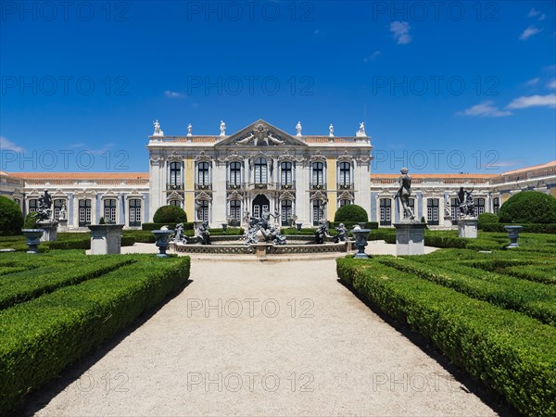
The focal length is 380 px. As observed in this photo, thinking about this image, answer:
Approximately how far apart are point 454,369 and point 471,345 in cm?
88

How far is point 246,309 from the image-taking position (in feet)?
21.4

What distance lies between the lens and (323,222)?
1842 centimetres

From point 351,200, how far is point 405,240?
87.3 ft

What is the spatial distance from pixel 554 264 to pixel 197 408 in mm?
6912

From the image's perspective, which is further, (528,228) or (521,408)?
(528,228)

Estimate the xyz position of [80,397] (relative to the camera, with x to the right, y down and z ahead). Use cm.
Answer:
(-184, 176, 352)

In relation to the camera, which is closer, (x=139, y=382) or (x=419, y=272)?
(x=139, y=382)

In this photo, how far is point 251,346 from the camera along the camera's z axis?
480cm

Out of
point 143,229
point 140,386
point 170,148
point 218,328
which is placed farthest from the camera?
point 170,148

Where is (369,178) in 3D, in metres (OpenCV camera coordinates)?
(9.09, -3.00, 37.66)

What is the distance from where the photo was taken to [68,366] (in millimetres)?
4117

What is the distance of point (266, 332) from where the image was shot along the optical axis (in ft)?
17.5

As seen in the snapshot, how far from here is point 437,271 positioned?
255 inches

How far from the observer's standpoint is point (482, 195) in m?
37.7

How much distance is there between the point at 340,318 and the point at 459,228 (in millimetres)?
14152

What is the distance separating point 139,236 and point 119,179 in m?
18.0

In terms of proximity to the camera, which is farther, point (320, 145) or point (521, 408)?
point (320, 145)

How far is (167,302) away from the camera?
7.20 meters

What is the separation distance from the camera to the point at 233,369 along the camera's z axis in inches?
161

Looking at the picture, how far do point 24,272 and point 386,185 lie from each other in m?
35.6

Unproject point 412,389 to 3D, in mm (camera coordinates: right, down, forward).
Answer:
(1297, 1742, 3635)

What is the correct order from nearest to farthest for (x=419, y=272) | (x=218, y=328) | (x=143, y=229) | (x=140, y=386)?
(x=140, y=386) < (x=218, y=328) < (x=419, y=272) < (x=143, y=229)
